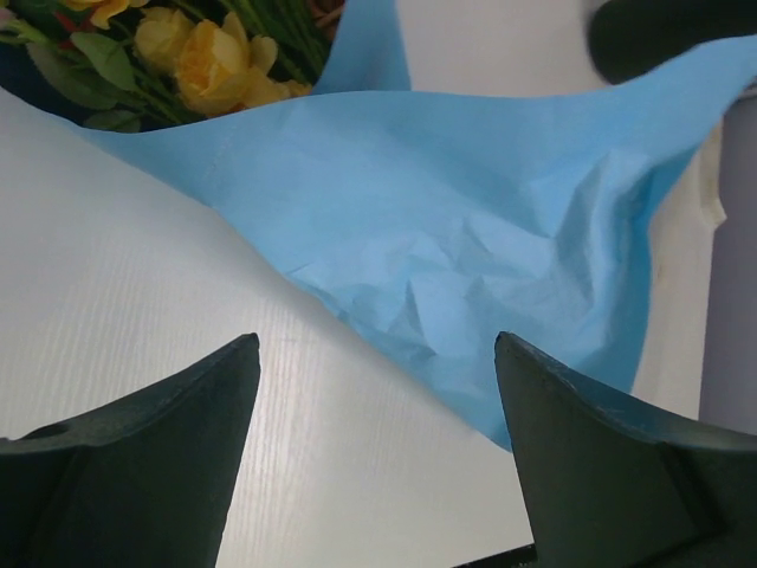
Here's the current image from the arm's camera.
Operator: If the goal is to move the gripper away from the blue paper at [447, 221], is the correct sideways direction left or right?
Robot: left
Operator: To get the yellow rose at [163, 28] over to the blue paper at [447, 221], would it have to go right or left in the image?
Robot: right
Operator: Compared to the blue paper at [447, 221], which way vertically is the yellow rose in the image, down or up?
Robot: up
